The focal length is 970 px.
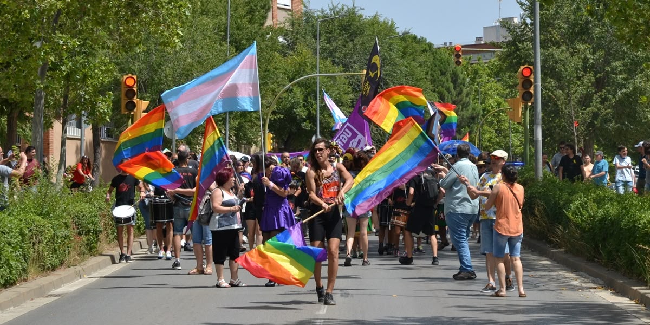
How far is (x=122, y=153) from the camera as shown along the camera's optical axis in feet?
49.6

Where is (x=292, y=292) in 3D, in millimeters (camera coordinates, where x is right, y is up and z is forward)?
(-395, -1566, 11672)

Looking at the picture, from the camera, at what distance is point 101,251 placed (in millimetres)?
15836

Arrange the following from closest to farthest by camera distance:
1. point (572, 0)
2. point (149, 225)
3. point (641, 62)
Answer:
point (149, 225) < point (572, 0) < point (641, 62)

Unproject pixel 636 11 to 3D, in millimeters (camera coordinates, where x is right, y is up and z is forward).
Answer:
(5055, 2450, 15711)

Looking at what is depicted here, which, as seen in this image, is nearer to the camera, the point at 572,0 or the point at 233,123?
the point at 572,0

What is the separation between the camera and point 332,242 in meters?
10.4

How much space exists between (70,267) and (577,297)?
7.02 metres

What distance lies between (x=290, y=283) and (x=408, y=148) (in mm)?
2404

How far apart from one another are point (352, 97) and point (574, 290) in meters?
51.1

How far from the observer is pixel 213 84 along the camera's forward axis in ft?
41.3

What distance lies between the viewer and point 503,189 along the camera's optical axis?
10.7m

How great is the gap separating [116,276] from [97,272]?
2.26 feet

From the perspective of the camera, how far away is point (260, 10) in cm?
5694

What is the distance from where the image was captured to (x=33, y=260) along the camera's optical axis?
12.1 meters

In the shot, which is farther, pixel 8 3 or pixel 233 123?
pixel 233 123

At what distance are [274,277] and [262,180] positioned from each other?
5.38 feet

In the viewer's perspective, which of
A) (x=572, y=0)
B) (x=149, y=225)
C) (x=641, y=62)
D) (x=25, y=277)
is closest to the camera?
(x=25, y=277)

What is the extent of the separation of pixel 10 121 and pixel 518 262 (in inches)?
940

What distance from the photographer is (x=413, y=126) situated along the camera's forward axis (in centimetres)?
1161

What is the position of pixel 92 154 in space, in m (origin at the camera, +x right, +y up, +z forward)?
(-11.26, 0.38, 46.94)

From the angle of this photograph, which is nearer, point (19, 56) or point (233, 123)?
point (19, 56)

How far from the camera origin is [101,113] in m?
23.9
